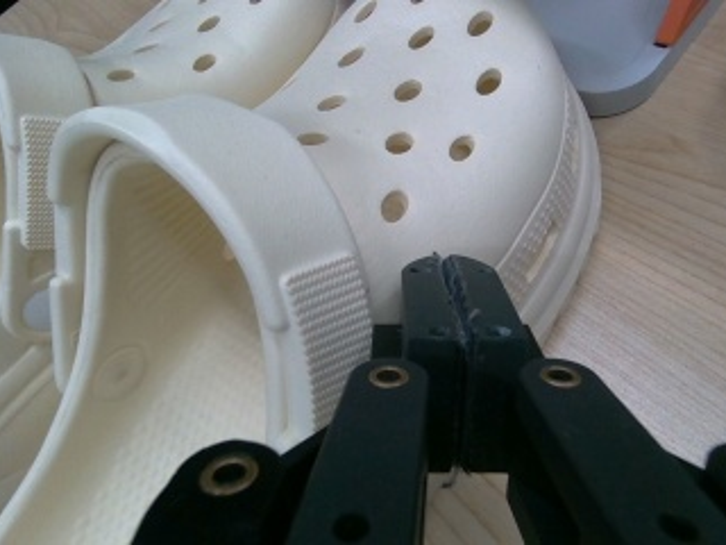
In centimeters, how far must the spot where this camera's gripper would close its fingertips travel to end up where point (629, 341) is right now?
7.3

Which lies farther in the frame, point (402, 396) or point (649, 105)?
point (649, 105)

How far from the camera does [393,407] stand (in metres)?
0.064

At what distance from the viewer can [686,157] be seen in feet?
0.537

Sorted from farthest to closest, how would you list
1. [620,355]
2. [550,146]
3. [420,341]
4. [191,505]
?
[620,355]
[550,146]
[420,341]
[191,505]

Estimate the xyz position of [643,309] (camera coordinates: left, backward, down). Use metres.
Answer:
(-0.088, -0.147, 0.012)

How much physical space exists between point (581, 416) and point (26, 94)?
16.8 centimetres

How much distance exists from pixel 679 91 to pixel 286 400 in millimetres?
184

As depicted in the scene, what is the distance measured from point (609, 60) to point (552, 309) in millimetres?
104

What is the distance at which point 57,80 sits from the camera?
158mm

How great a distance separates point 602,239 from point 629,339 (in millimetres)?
36

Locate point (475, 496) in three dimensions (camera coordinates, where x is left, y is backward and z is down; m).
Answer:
(-0.033, -0.141, 0.065)

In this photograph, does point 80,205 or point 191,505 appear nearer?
point 191,505

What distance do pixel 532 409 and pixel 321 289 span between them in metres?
0.039

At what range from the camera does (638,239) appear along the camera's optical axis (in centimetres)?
15.7

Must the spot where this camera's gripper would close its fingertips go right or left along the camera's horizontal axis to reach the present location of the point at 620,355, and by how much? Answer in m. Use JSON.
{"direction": "right", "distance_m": 0.060}

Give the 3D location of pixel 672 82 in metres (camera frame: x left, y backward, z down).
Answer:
(-0.119, -0.179, -0.073)

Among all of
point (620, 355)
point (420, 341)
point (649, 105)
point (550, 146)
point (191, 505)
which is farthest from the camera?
point (649, 105)

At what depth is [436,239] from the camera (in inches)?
4.34

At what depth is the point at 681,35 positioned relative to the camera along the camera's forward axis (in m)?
0.171

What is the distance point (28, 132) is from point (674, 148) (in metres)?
0.207

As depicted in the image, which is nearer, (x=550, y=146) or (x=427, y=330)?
(x=427, y=330)

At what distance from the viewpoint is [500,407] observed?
0.248 ft

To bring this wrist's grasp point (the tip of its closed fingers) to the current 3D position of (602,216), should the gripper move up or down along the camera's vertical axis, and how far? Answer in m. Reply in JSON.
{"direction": "up", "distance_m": 0.026}

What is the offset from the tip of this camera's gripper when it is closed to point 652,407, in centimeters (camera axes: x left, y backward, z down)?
(-6.5, -2.3, 3.2)

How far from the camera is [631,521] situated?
4.5 cm

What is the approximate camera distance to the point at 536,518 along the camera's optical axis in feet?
0.212
